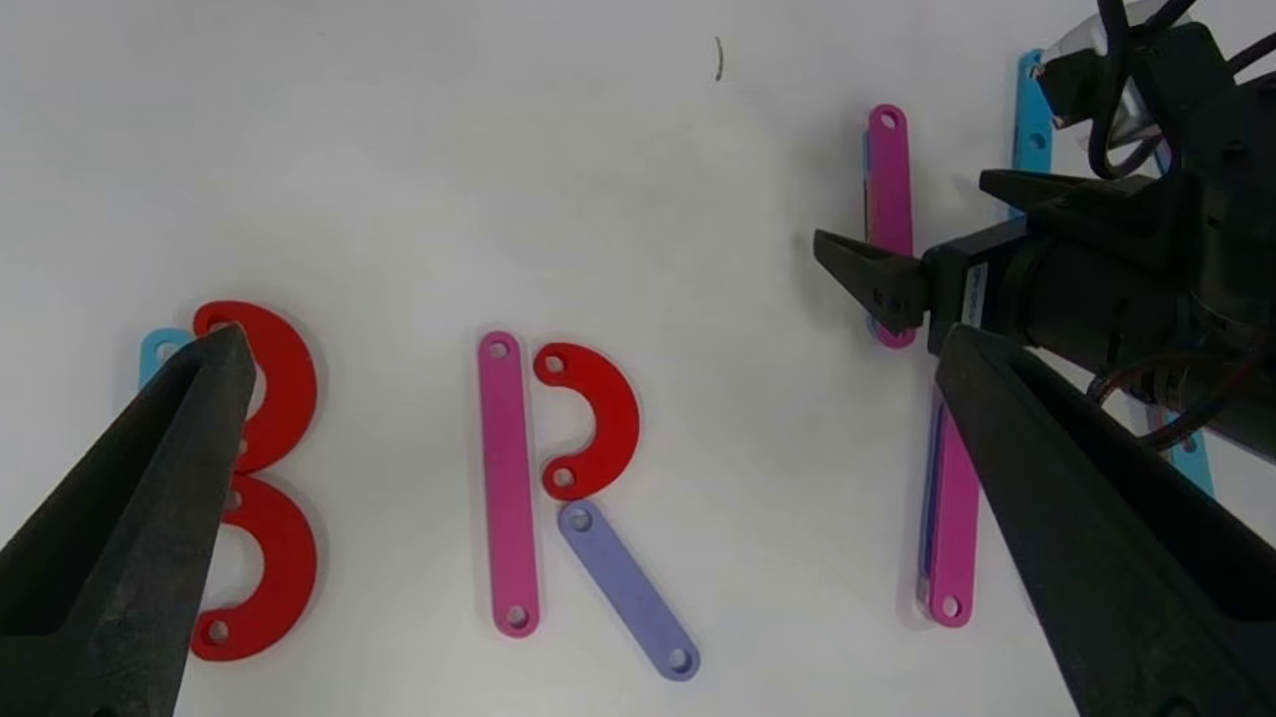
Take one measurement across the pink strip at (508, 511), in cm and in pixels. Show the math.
Actual span ~ 13.0 cm
Edge pixels: (499, 332), (516, 637)
Apparent span = sqrt((516 - 499)**2 + (637 - 332)**2) = 305 px
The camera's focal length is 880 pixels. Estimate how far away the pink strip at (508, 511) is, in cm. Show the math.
Distance = focal length * actual span / apparent span = 880 * 13.0 / 305 = 37.5 cm
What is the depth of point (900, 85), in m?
0.471
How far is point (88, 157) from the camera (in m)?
0.379
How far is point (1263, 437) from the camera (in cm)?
27.7
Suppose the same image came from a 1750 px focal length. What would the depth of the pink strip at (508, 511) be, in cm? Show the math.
Distance = focal length * actual span / apparent span = 1750 * 13.0 / 305 = 74.6 cm
